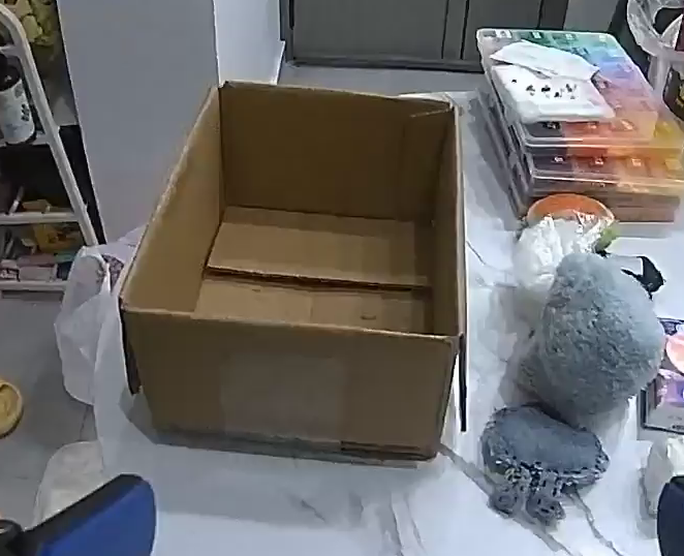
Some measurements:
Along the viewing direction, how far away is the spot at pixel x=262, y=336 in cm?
33.5 cm

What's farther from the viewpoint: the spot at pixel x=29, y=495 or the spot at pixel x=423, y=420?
The spot at pixel x=29, y=495

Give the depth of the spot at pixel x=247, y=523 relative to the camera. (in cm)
36.8 cm

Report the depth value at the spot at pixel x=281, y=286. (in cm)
48.3 cm

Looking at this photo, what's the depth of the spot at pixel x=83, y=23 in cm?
109.5 cm

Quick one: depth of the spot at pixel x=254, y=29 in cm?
157.4 cm

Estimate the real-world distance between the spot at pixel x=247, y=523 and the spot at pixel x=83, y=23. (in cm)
95.7 cm

